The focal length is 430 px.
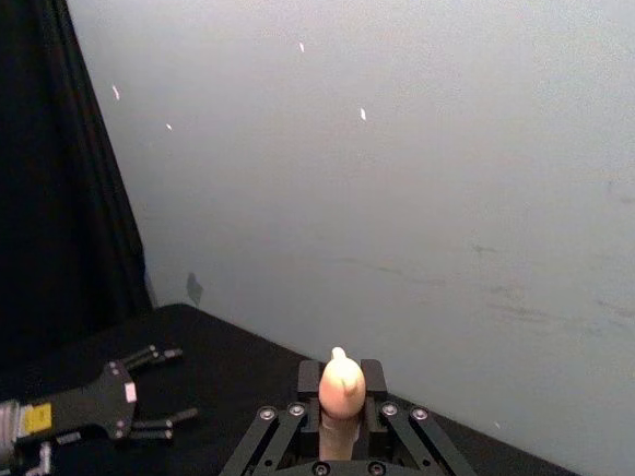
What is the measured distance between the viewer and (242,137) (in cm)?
62.6

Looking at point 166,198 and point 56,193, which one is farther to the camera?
point 56,193

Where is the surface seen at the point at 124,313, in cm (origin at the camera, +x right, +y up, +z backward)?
(-45.0, -17.7, -100.1)

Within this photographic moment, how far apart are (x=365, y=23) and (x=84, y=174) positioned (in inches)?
28.70

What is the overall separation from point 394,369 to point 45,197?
2.610ft

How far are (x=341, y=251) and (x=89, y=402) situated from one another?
0.32m

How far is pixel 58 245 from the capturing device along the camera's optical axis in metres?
0.93

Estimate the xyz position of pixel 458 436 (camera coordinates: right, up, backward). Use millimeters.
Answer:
(157, -221, -476)

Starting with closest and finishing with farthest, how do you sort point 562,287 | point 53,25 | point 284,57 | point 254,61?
1. point 562,287
2. point 284,57
3. point 254,61
4. point 53,25

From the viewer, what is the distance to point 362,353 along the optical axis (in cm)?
59.0

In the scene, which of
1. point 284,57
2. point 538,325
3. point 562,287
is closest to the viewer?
point 562,287

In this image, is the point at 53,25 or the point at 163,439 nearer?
the point at 163,439

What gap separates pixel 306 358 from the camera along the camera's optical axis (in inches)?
26.43

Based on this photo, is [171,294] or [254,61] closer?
[254,61]

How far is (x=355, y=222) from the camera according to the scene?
52.6 centimetres

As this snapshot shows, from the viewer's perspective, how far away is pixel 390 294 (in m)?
0.52

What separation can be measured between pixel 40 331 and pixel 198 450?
623mm

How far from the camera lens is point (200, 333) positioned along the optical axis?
0.79m

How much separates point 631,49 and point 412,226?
0.24 m

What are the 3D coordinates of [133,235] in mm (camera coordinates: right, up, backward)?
(-420, 6, -984)

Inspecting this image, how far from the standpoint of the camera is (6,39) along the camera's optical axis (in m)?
0.82

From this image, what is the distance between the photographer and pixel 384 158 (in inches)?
18.47

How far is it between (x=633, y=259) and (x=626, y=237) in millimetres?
18
